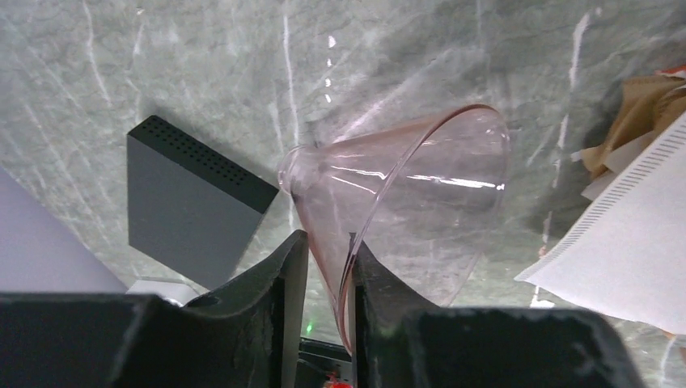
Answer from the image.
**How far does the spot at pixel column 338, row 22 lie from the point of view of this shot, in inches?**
6.2 in

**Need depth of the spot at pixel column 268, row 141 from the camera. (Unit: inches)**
8.6 in

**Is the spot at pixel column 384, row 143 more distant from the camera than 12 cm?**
yes

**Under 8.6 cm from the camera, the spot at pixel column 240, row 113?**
no

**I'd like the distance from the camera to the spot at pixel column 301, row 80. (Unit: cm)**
18.3 cm

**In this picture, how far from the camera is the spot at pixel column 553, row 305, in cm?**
23.6 cm

